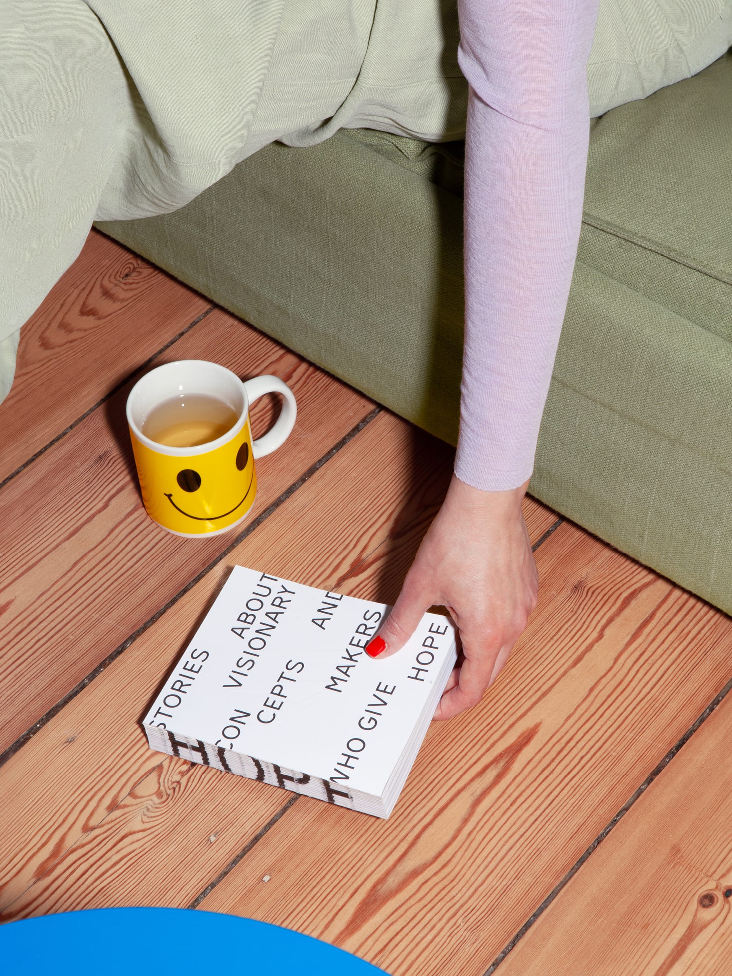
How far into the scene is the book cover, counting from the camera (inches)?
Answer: 33.9
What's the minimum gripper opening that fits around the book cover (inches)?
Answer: 6.1
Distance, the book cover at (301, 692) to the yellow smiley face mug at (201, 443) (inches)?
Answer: 7.3
